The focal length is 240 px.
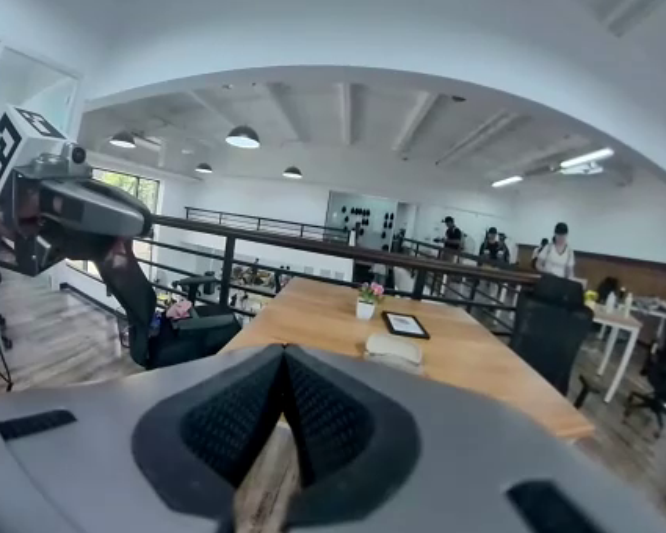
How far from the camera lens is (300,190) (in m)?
6.409

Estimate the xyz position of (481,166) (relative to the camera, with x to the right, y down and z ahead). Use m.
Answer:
(4.046, -2.475, 5.670)

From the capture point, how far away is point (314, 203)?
6.528 metres

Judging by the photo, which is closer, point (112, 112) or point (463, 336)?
point (463, 336)

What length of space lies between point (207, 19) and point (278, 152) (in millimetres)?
5078

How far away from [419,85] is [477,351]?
61.23 inches

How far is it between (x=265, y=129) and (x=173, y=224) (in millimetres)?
4676

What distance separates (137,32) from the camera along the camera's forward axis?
116.1 cm

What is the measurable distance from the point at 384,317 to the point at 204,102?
4860 millimetres

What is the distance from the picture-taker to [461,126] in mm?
4036

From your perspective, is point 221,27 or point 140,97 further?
point 140,97

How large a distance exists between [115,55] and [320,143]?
16.589 feet

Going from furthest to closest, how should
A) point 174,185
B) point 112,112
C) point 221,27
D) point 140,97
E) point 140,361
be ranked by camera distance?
point 174,185
point 112,112
point 140,97
point 221,27
point 140,361

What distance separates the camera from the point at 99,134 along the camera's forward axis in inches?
125.32

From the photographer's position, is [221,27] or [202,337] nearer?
[202,337]

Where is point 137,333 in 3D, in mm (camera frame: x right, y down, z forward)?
(-838, 326, 821)

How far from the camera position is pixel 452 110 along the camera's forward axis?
355.6cm

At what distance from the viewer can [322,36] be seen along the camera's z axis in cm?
115.8

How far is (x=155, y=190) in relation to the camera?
17.714 feet

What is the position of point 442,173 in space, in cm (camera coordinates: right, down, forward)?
(306.5, -243.4, 607.8)

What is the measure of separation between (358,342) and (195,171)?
22.180ft

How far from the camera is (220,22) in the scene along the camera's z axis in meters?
1.150

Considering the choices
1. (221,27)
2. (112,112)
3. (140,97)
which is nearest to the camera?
(221,27)
